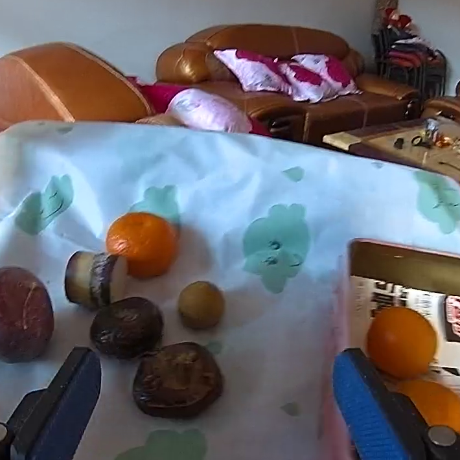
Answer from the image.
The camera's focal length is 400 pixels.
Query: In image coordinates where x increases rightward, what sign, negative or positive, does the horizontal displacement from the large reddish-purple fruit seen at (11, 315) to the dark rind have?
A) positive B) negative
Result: A
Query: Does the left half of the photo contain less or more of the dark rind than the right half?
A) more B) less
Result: A
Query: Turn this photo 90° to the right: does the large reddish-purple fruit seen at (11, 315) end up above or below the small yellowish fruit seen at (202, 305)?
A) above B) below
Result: A
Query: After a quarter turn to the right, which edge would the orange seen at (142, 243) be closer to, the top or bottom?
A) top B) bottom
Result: A
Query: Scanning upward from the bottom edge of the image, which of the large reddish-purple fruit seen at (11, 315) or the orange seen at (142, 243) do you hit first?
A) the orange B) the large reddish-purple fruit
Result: B
